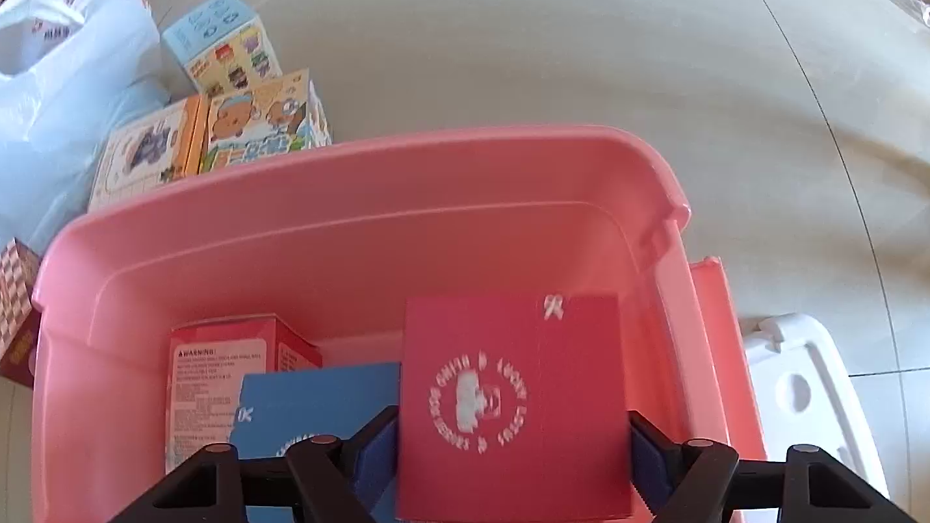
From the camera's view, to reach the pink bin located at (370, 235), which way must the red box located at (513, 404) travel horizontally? Left
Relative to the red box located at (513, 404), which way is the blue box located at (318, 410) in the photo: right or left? Left
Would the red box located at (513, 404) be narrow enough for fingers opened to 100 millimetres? Yes
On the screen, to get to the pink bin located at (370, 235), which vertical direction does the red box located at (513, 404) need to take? Up
